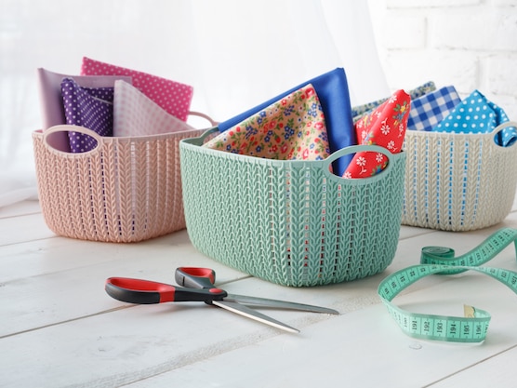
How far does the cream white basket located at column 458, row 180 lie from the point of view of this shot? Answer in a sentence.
The range from the camera to the cream white basket located at column 458, row 180 is 49.2 inches.

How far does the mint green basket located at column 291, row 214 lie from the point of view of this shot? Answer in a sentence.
The range from the camera to the mint green basket located at column 291, row 214 is 40.5 inches.

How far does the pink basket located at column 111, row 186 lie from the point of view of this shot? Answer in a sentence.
The range from the camera to the pink basket located at column 111, row 186 is 46.8 inches.

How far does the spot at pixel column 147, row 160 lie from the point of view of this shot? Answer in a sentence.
The range from the camera to the spot at pixel column 147, row 160 is 47.5 inches.

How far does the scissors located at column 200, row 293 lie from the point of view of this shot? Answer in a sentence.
The range from the camera to the scissors located at column 200, row 293 is 39.3 inches.

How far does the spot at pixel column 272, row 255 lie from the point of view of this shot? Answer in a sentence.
The range from the camera to the spot at pixel column 272, row 255 is 41.4 inches.

